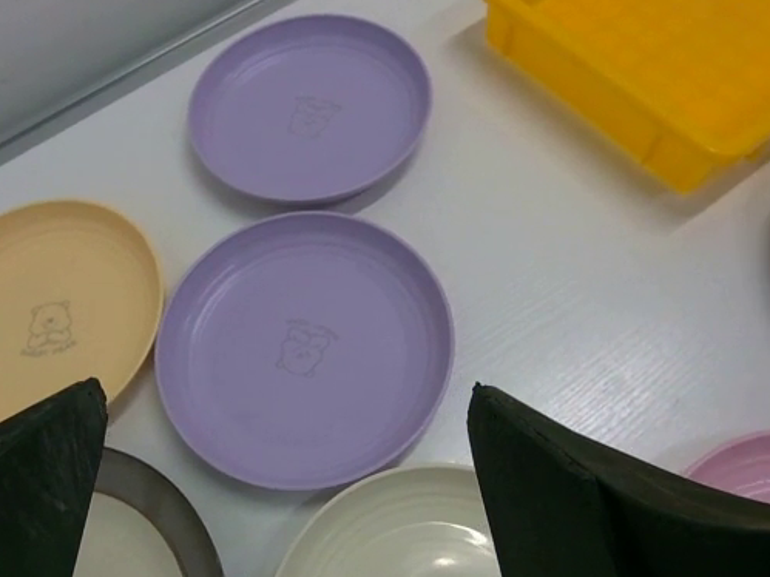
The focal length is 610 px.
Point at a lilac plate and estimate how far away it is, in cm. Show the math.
Location: (303, 350)
Edge pixels: (172, 300), (437, 402)
Apparent size = √((437 − 172)² + (402 − 300)²) = 284 px
True size ≈ 19.5 cm
Depth = focal length × true size / apparent size = 610 × 19.5 / 284 = 41.9 cm
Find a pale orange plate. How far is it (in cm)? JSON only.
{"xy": [45, 301], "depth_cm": 45.8}
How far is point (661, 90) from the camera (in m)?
0.479
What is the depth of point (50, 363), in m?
0.433
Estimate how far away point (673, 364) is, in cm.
38.5
